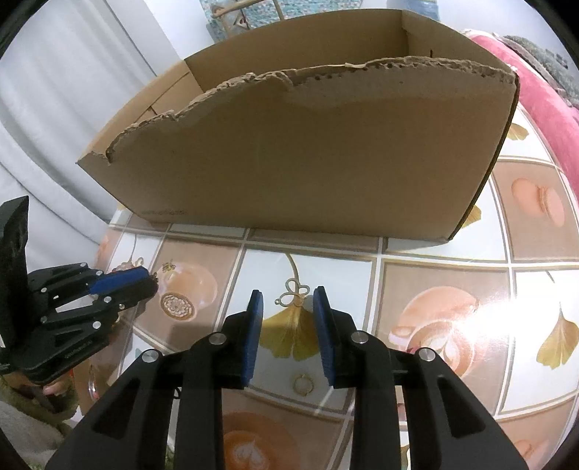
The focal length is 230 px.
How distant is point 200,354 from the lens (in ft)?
0.216

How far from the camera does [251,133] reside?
0.291 ft

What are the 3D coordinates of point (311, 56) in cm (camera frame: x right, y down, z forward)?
(2.8, -22.1, 21.7)

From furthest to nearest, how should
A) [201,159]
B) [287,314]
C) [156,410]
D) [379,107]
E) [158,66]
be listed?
[158,66], [287,314], [201,159], [379,107], [156,410]

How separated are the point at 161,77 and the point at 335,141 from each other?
0.274m

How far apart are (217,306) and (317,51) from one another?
0.292 meters

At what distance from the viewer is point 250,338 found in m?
0.080

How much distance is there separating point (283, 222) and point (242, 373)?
0.355ft

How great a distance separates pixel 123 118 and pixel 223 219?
172mm

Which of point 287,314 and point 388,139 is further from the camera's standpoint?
point 287,314

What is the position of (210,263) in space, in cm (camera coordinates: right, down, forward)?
(-6.2, 2.2, 17.0)

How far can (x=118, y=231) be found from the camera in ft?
0.806

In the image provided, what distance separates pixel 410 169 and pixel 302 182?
0.053 m

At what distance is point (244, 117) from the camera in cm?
8.2

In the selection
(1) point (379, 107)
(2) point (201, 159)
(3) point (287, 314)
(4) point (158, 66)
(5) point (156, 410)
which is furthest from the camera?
(4) point (158, 66)

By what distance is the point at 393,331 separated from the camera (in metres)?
0.111

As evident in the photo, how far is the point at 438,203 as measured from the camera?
0.098m

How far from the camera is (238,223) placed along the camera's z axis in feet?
0.567

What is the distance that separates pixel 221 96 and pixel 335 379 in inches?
4.28

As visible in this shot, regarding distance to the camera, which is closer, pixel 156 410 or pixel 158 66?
pixel 156 410

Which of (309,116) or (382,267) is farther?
(382,267)

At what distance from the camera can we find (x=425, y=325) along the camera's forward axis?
106mm

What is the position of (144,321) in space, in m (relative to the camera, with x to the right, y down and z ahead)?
(-0.127, 0.076, 0.161)
